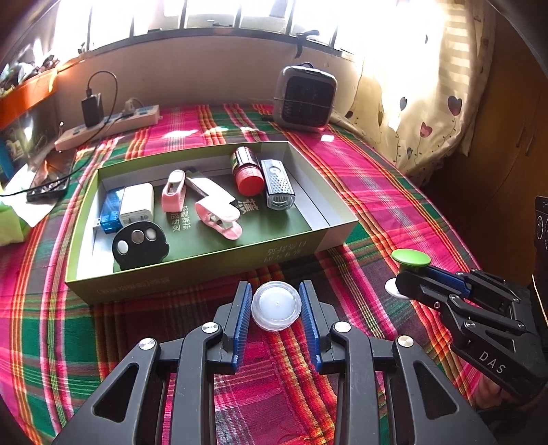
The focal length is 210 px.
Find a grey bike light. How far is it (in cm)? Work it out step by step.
Pixel: (277, 186)
Edge pixels: (265, 186), (290, 182)
Apparent size = √((290 - 265)² + (186 - 182)²) = 25 px
Physical size ≈ 2.6 cm
Depth = focal length × physical size / apparent size = 210 × 2.6 / 25 = 21.8 cm
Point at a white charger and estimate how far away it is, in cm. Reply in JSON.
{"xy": [136, 203], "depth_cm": 16.1}
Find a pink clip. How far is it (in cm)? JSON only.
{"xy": [219, 217], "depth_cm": 16.3}
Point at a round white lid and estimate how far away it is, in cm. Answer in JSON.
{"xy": [276, 305], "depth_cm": 10.7}
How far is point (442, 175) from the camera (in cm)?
69.1
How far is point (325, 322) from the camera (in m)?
0.082
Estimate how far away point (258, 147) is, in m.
0.243
